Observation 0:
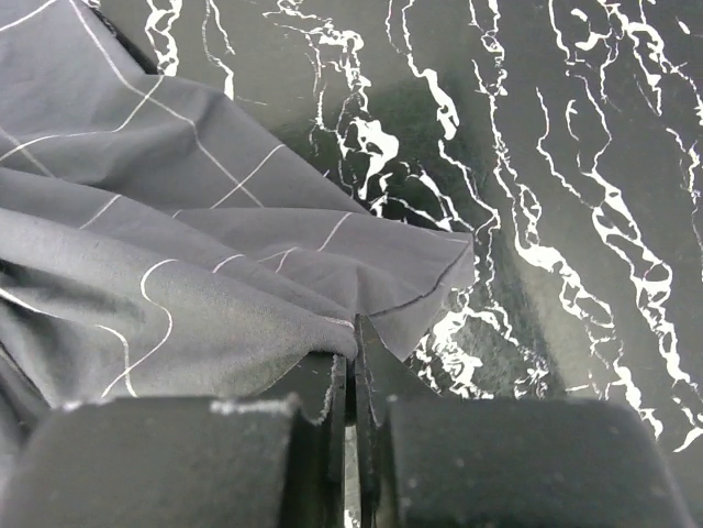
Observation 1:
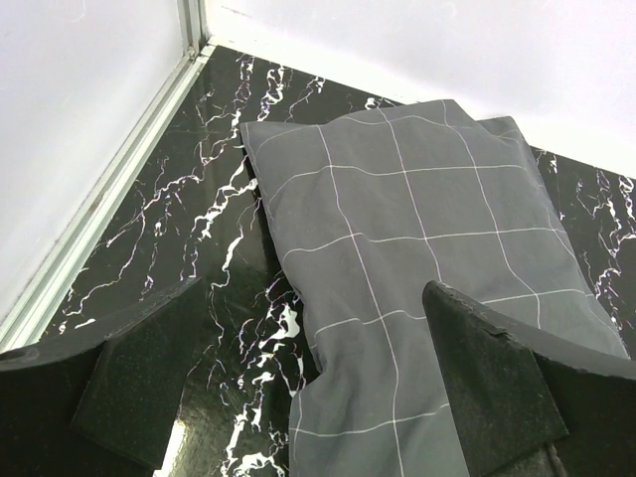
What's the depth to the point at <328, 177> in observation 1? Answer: Close to 42.7 cm.
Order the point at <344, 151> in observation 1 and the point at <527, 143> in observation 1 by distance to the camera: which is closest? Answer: It's the point at <344, 151> in observation 1.
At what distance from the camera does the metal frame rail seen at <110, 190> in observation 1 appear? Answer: Estimated at 47.7 cm.
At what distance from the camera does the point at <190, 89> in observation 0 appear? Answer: 30.8 cm or so.
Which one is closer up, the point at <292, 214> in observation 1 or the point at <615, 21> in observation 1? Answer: the point at <292, 214> in observation 1
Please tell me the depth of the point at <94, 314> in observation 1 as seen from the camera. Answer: The point at <94, 314> in observation 1 sits about 40.3 cm away.
